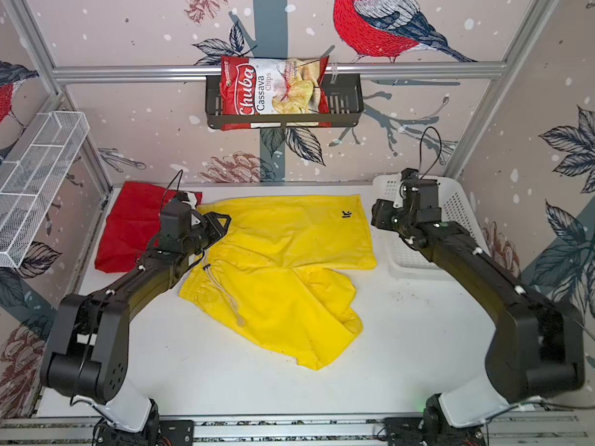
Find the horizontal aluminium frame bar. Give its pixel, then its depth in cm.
(409, 72), 96.7 cm
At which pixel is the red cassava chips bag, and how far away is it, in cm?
(250, 86), 91.0 cm
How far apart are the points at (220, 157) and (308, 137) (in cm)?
30.5
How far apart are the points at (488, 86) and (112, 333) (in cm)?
113.5
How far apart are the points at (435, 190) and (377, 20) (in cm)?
49.8
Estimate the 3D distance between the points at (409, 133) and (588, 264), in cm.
59.1
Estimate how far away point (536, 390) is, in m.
0.452
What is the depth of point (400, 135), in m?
1.161
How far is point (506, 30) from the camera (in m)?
0.898
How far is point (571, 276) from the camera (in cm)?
77.8
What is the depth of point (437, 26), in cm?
90.7
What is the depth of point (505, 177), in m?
0.969
